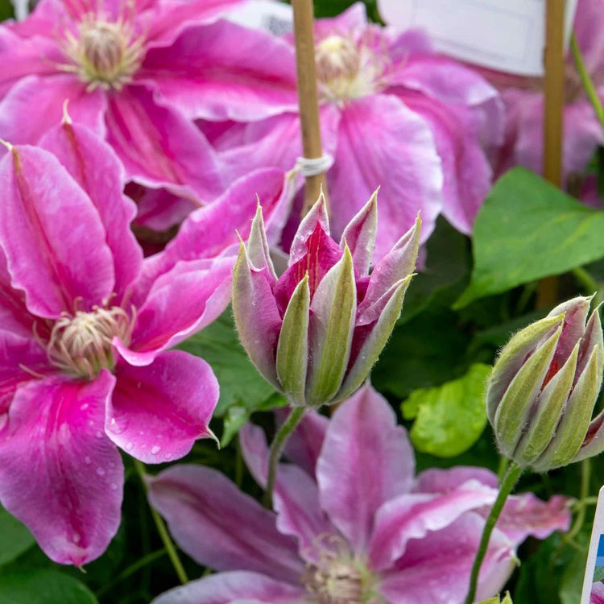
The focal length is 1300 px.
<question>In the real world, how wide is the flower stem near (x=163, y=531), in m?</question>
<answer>0.003 m</answer>
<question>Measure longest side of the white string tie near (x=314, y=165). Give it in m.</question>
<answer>0.011 m</answer>
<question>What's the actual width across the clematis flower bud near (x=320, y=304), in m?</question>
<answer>0.053 m</answer>
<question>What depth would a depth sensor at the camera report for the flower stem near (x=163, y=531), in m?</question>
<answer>0.420 m</answer>
